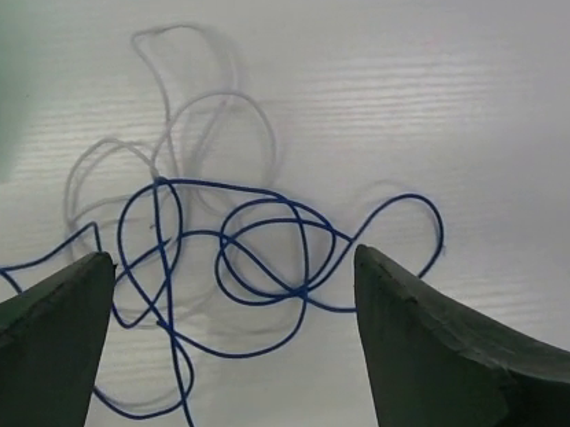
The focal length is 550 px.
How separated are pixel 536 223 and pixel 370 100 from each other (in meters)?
0.09

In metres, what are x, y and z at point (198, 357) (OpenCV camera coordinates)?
(-0.040, 0.067, 0.253)

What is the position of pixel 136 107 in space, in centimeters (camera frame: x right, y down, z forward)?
(-6.7, -4.8, 24.0)

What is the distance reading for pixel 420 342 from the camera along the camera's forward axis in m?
0.09

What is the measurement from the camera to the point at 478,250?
0.821ft

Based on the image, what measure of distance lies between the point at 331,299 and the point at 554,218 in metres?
0.11

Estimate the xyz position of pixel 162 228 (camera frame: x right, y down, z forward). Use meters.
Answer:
(-0.056, 0.007, 0.246)

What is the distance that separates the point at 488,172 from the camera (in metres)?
0.25

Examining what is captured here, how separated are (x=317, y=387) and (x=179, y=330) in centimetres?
6.9

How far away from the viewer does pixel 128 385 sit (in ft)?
0.83

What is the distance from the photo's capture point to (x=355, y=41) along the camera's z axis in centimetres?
23.9

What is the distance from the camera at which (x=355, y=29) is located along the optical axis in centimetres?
23.8

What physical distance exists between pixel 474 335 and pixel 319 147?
0.537 ft

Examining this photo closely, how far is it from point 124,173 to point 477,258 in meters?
0.16

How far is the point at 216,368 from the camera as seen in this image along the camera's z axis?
25.3cm

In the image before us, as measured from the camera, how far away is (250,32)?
0.24 meters

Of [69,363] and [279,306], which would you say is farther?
[279,306]

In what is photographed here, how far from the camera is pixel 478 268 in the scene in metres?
0.25

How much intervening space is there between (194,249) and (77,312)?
0.13 metres

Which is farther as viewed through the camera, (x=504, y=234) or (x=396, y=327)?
(x=504, y=234)
